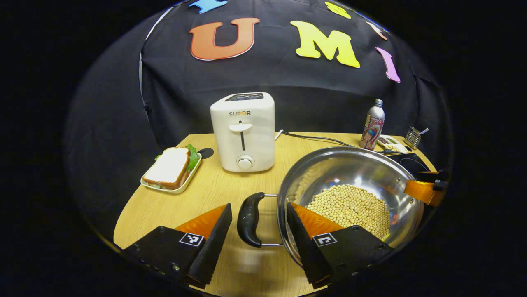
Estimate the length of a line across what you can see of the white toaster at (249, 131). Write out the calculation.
True size ~ 10.6 cm
Endpoints: (214, 134), (274, 130)
Size in pixels = sqrt((274 - 214)**2 + (134 - 130)**2) = 60 px
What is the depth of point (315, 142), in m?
0.380
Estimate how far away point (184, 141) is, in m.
0.407
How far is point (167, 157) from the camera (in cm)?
24.5
